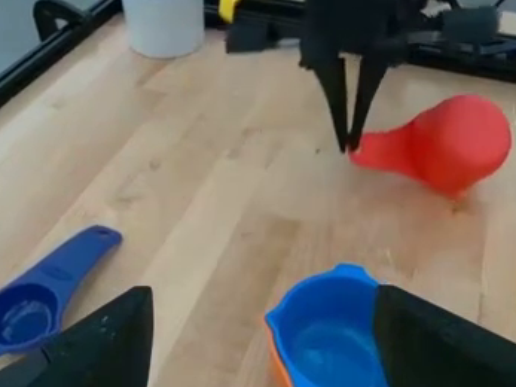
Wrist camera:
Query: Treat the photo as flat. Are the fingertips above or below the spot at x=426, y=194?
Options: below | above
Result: below
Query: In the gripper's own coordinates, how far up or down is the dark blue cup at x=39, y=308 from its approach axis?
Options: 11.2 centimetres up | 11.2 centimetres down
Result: 11.2 centimetres down
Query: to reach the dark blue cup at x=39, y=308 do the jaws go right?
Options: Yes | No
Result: No
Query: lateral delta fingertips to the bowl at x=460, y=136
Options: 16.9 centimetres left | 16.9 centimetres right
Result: 16.9 centimetres right
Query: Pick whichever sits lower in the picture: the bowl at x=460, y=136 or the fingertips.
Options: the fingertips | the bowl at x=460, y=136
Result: the fingertips
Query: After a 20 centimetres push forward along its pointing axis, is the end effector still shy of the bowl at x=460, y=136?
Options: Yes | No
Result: Yes
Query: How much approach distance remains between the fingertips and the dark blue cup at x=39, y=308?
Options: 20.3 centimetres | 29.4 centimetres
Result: 20.3 centimetres
